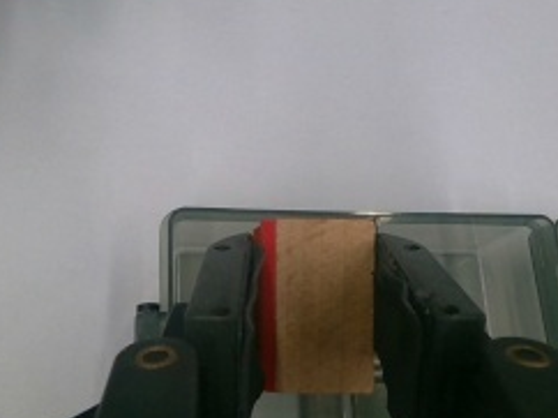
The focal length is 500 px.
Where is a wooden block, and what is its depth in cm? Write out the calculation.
Location: (317, 271)
Edges: (315, 220), (315, 393)
Size in the image = 393 − 220 = 173 px
Physical size ≈ 3.0 cm
Depth = focal length × physical size ÷ size in the image = 500 × 3.0 ÷ 173 = 8.7 cm
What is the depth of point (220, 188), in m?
0.194
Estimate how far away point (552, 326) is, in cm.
17.2
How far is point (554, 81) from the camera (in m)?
0.244
